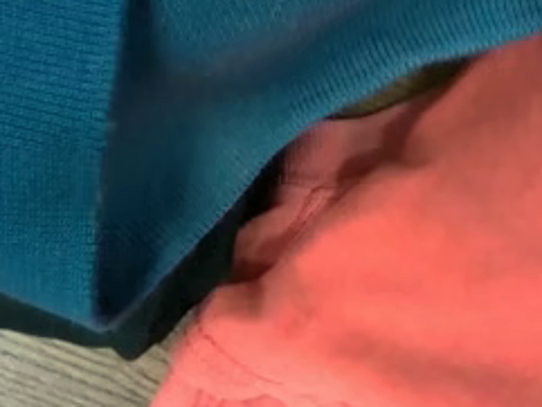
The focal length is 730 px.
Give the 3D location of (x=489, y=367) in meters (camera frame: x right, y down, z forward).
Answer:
(0.068, 0.051, 0.216)

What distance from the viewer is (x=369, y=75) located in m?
0.14

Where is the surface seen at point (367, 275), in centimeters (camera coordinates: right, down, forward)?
(2.9, 2.2, 21.8)

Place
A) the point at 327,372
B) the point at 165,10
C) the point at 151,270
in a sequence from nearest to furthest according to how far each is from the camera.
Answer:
the point at 165,10 → the point at 151,270 → the point at 327,372

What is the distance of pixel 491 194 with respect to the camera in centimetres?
22.1

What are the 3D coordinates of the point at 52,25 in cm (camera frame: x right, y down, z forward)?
(-3.2, -2.6, 11.5)

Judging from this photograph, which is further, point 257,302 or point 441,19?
point 257,302

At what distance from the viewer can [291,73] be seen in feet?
0.46

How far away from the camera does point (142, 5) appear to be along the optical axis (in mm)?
119

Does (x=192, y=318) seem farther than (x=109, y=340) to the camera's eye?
Yes

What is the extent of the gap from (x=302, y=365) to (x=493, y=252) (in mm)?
69

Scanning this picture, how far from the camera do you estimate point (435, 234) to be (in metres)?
0.22

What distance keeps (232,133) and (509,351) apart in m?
0.12

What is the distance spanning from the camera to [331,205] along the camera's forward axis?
0.22 metres

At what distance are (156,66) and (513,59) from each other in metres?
0.14

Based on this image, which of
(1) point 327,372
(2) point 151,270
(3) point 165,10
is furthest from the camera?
(1) point 327,372

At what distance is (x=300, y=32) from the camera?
132mm

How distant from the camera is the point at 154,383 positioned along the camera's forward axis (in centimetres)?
21.2

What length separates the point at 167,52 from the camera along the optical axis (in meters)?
0.12

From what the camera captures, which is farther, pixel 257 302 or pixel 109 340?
pixel 257 302

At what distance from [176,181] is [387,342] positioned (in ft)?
0.34
